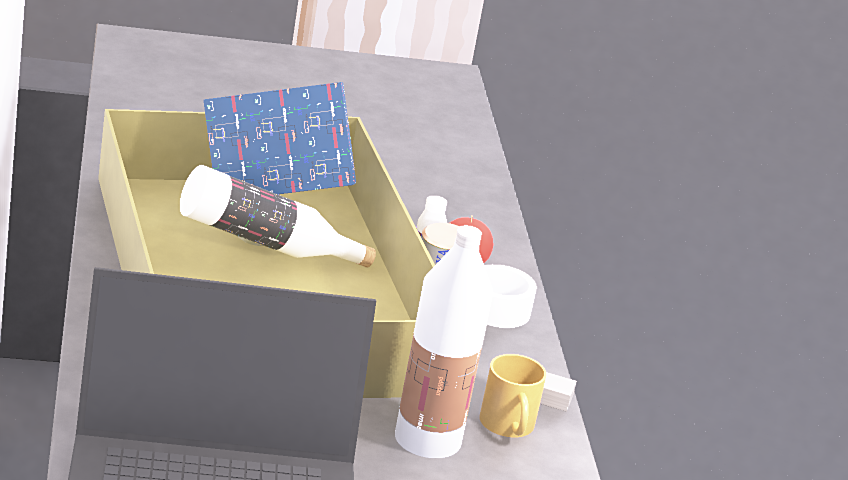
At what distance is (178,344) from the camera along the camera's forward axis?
94.91 inches

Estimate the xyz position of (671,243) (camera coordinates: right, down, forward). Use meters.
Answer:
(0.654, 0.009, 5.192)

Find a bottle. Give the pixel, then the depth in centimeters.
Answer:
(265, 218), 278.9 centimeters

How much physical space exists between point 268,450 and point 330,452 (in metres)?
0.08

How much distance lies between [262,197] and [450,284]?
474 mm

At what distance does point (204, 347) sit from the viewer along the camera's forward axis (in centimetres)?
241.5

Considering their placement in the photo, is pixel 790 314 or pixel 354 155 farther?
pixel 790 314

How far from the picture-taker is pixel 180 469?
239.4cm

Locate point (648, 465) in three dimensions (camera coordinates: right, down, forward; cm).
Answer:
(48.7, 49.0, 426.6)

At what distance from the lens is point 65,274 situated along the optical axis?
412.9 centimetres

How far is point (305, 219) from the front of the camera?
9.262 ft

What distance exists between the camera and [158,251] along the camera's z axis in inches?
112.62

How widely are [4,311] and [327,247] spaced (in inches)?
59.35

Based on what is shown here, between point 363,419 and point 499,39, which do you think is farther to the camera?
point 499,39

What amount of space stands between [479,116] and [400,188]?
1.137 feet

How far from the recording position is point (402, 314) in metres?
2.82

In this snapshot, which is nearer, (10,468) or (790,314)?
(10,468)

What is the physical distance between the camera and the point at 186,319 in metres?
2.40
